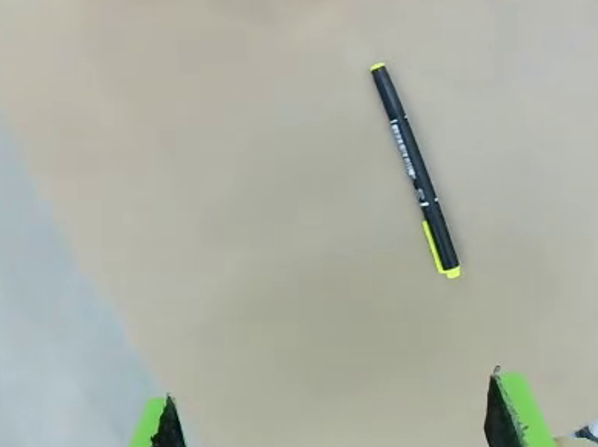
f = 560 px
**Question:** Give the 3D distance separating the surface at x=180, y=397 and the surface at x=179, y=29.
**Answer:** 25.7 cm.

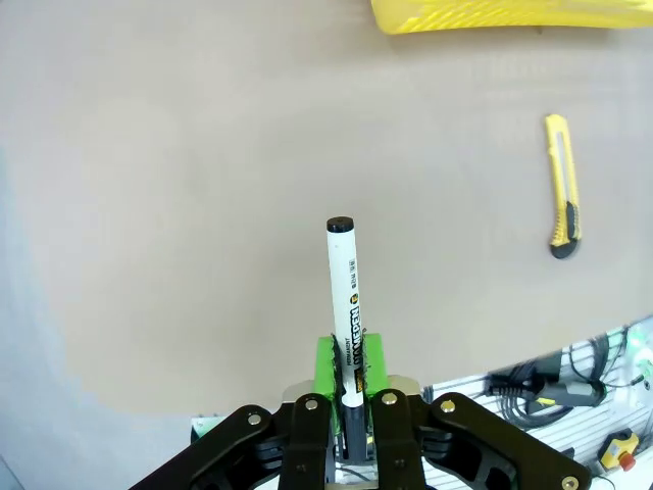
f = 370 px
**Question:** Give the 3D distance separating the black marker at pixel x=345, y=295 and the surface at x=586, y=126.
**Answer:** 33.5 cm.

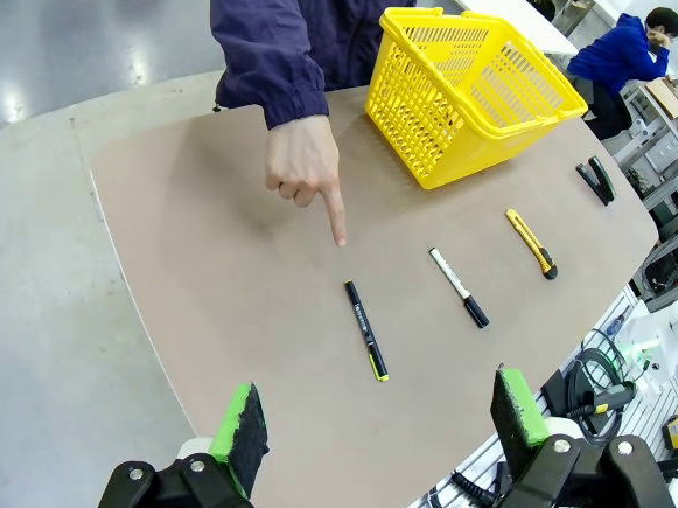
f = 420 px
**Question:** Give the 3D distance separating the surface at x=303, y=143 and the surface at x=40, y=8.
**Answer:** 250.7 cm.

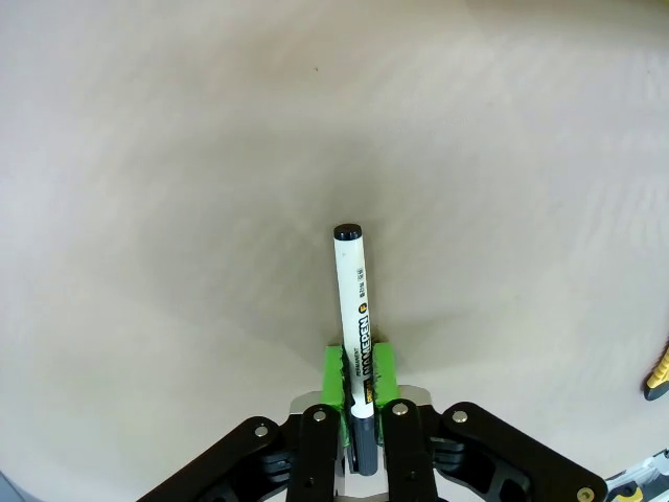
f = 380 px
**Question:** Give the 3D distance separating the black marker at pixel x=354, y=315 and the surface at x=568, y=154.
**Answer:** 10.4 cm.

